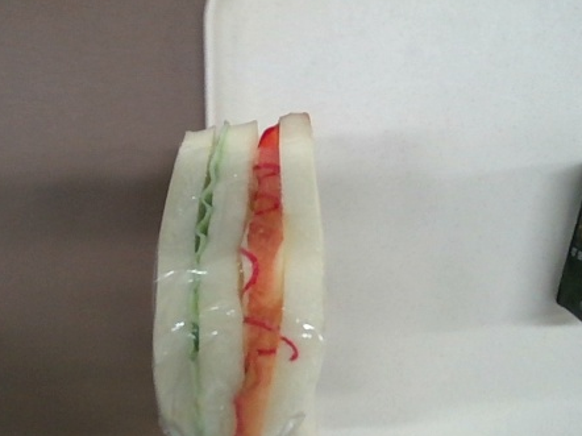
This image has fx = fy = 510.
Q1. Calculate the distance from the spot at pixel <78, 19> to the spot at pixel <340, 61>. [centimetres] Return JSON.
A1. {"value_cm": 12.6}

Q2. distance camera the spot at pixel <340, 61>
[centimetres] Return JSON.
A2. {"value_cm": 24.3}

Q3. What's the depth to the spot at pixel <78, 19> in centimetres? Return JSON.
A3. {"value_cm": 24.6}

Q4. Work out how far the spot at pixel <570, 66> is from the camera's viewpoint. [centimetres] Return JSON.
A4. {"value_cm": 23.9}

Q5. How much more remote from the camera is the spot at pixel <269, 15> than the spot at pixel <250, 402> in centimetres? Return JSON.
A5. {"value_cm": 11.7}

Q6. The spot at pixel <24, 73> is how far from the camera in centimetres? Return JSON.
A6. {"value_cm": 25.1}

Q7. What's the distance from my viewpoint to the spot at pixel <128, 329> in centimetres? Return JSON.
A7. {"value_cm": 27.1}

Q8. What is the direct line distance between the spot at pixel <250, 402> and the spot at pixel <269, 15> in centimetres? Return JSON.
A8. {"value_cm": 18.3}

